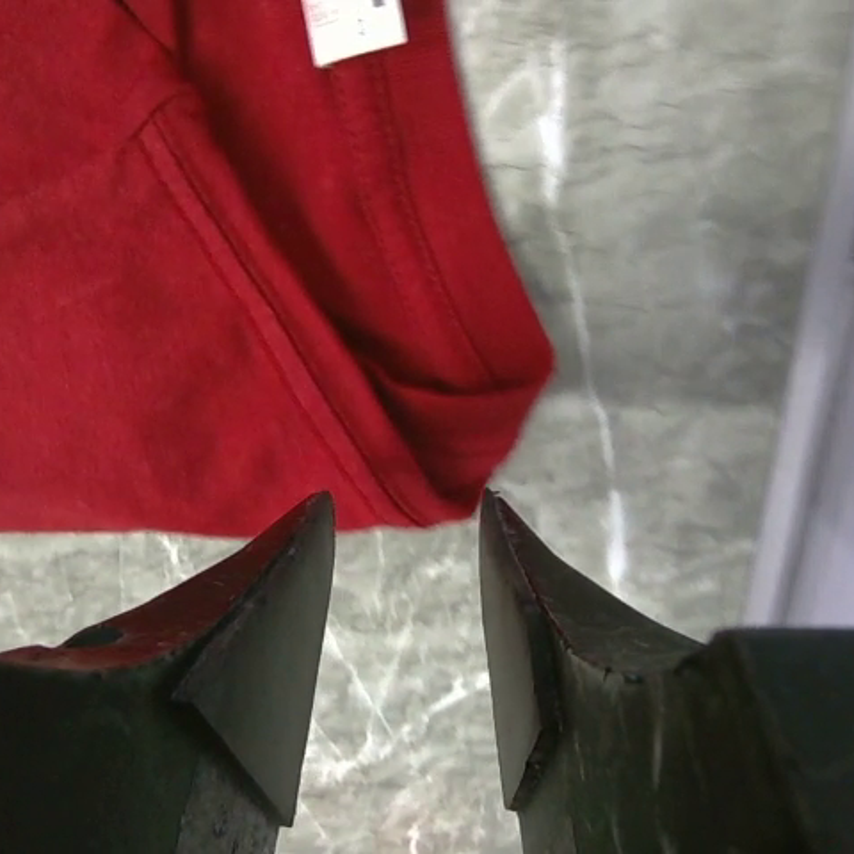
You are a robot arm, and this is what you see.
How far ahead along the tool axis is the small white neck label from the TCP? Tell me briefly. About 2.3 in, forward only.
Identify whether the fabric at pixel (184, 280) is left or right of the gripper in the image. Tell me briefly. Left, as far as I can tell.
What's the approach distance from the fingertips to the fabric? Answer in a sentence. I'd say 1.7 in.
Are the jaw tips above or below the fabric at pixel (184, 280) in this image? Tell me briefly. The jaw tips appear below the fabric at pixel (184, 280) in the image.
